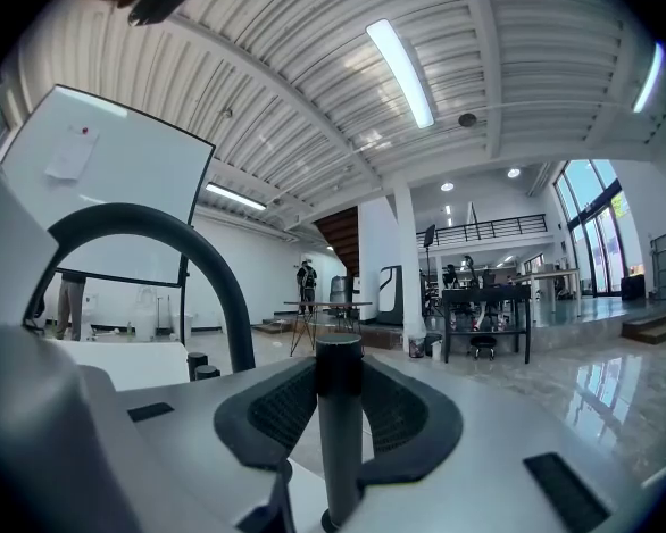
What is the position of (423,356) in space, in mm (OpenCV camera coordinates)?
(1104, 1108, 1800)

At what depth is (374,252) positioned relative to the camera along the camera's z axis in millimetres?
3242

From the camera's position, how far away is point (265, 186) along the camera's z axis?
2910 millimetres

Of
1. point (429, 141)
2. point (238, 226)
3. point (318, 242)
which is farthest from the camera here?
point (318, 242)

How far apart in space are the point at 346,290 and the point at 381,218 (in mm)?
1836

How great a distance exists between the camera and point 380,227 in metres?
3.637

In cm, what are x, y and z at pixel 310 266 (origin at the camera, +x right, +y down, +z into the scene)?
(-56.7, -0.1, 437.0)

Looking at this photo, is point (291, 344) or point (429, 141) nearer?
point (429, 141)

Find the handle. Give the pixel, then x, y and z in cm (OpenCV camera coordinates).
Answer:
[339,405], at (0.3, 10.4, 10.7)

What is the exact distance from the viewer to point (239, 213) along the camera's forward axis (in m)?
3.908

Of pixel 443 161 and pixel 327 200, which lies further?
pixel 327 200

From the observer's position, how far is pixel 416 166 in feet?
7.664

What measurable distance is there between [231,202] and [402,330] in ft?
13.705

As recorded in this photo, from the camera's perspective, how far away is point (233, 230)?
12.679 ft

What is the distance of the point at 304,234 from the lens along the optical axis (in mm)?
4506

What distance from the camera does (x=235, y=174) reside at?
8.238 feet

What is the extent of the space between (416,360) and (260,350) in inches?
82.73

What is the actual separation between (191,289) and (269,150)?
10.164ft
